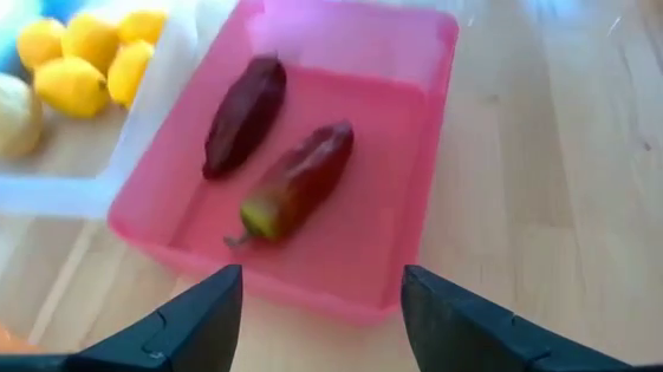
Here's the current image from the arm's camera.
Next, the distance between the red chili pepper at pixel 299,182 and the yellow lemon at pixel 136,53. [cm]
20.0

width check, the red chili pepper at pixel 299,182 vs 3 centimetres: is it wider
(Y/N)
Y

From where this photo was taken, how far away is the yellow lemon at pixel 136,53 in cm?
34.2

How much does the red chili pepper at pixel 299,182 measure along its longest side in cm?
12.3

